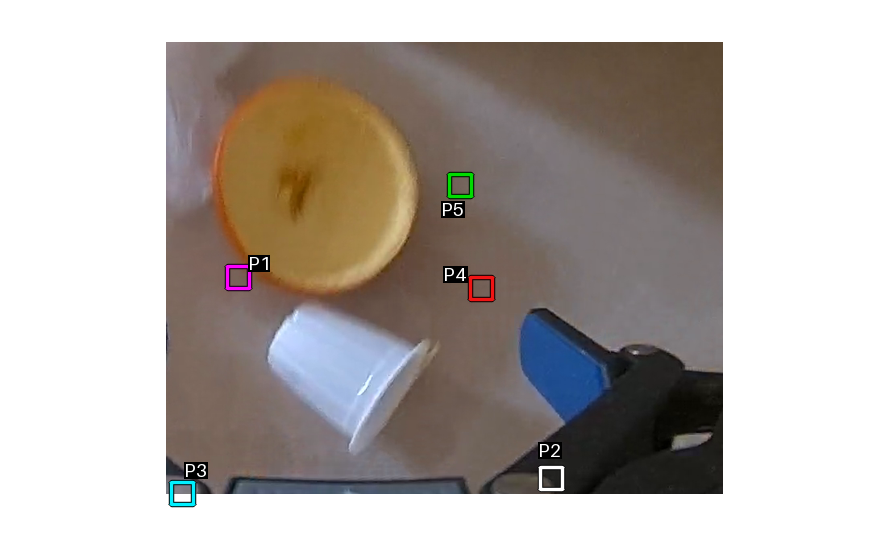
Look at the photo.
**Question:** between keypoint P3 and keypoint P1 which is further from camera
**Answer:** keypoint P1

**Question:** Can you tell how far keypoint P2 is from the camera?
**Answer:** approximately 7.1 centimetres

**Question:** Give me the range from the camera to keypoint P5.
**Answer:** approximately 23.8 centimetres

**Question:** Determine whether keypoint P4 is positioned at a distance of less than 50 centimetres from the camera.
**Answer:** yes

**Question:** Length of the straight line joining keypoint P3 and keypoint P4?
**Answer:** approximately 17.4 centimetres

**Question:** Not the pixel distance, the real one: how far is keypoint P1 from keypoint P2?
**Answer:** approximately 16.8 centimetres

